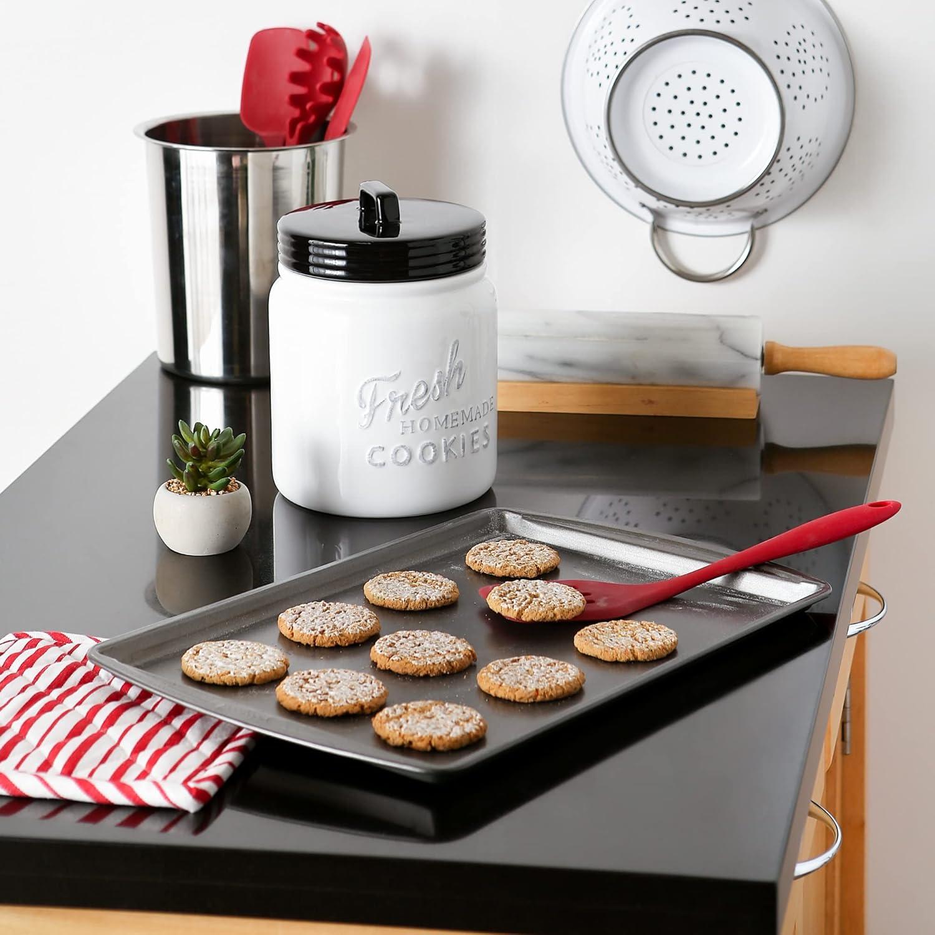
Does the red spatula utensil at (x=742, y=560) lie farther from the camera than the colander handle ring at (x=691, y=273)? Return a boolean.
false

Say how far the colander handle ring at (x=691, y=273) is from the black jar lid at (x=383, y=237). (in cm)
about 56 centimeters

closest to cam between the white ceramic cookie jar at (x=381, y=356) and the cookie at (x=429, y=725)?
the cookie

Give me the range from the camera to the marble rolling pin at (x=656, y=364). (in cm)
about 173 centimeters

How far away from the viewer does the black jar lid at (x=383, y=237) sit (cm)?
about 142 centimeters

